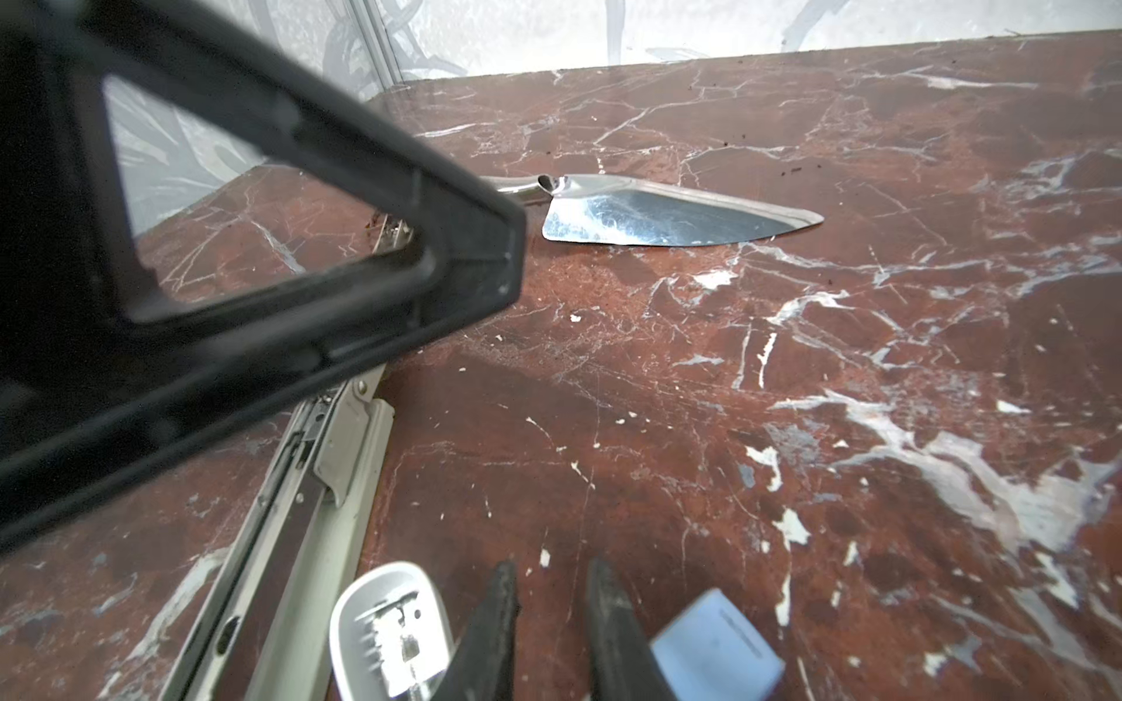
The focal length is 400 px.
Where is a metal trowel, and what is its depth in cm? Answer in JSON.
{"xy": [668, 215], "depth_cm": 23.9}
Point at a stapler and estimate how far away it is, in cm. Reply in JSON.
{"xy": [316, 485], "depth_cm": 14.6}
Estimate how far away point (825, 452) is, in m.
0.145
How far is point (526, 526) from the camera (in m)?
0.147
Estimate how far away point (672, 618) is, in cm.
12.1
